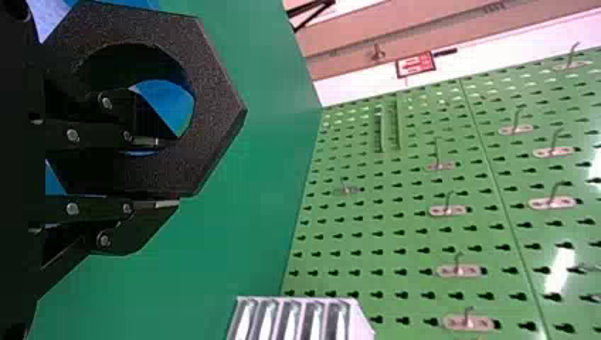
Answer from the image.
**Pick the nearer of point (x=149, y=315) and point (x=367, y=21).**
point (x=149, y=315)

**the depth at point (x=556, y=23)? I need it in millimeters. Roughly is fine.**
1279

**Is point (x=271, y=163) or point (x=406, y=31) the nearer one?**
point (x=271, y=163)

